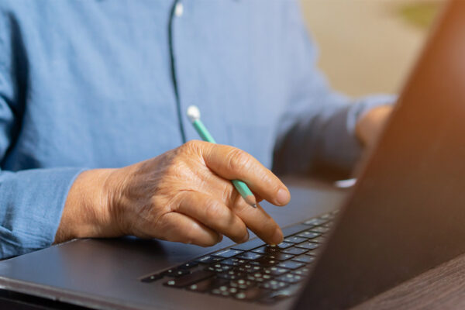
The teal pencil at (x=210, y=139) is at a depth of 62.2 centimeters.
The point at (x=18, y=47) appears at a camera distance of 71.9 centimeters.
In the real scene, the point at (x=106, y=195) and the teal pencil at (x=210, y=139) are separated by 9.2 centimeters, point to point.
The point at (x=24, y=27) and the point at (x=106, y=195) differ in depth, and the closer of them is the point at (x=106, y=195).
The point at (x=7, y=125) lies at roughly 72.9 centimeters from the camera.
